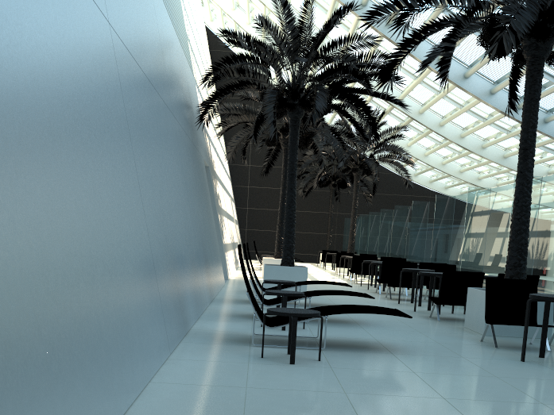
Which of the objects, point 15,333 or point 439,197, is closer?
point 15,333

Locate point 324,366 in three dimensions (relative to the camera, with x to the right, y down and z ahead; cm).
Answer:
(48, 157, 678)

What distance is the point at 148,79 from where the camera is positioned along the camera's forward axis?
9.37m

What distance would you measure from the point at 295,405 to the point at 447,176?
109 feet

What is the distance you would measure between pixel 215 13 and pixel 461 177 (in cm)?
1642

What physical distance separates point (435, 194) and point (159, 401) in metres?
37.8

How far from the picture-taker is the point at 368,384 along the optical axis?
5994mm

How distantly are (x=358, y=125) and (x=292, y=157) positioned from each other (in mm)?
2158

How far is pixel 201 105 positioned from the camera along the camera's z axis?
17241 millimetres

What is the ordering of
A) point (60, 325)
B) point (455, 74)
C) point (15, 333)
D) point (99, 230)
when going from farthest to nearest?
point (455, 74) → point (99, 230) → point (60, 325) → point (15, 333)

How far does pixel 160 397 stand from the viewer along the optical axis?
16.5 ft

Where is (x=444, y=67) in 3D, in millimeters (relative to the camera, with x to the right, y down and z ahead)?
(2208, -1805, 9691)

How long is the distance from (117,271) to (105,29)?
265 centimetres

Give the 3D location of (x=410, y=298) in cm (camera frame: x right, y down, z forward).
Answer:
(323, 220, 1674)

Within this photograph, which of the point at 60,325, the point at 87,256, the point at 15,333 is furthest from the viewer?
the point at 87,256

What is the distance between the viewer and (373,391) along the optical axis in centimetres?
571

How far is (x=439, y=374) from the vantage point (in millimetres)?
6720

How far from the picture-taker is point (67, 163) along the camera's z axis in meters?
4.33

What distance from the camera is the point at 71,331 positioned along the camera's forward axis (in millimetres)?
3686

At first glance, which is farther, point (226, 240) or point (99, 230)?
point (226, 240)

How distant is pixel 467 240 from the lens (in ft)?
52.1

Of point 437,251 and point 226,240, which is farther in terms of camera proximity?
point 226,240

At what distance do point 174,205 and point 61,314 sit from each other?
6183 millimetres
